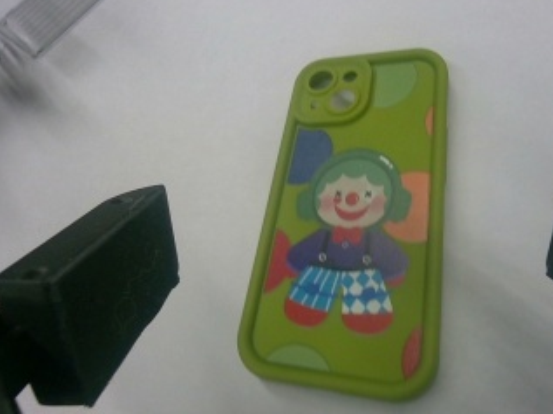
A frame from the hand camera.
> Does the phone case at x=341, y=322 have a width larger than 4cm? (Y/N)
Y.
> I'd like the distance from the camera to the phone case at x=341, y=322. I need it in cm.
About 13.8cm.
